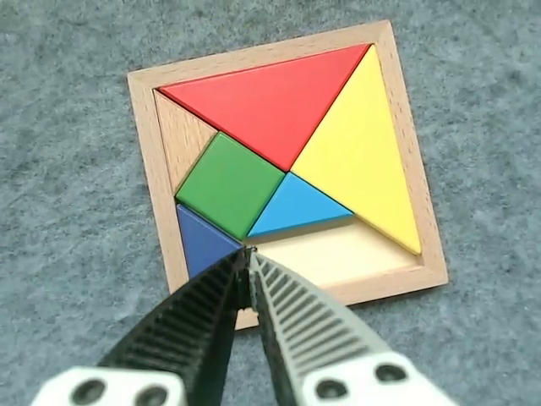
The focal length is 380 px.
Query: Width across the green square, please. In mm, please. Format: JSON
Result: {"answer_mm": 36}
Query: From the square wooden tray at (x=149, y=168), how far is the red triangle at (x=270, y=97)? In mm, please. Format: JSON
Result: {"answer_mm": 63}
